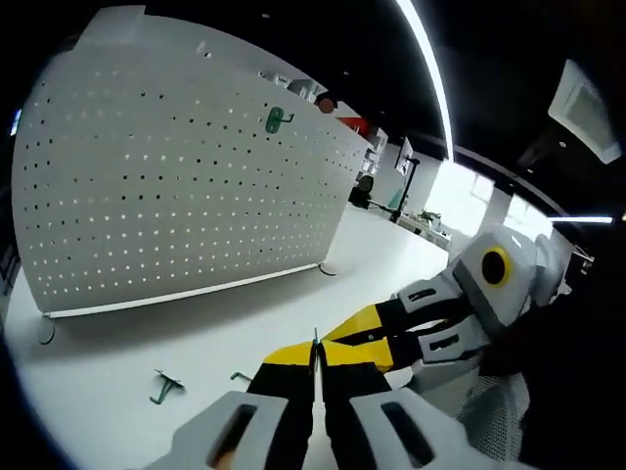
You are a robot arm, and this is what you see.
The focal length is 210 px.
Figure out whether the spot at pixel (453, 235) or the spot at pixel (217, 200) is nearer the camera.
the spot at pixel (217, 200)
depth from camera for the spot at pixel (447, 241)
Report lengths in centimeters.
275.0 cm
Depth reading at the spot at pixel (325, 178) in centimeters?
43.8 cm
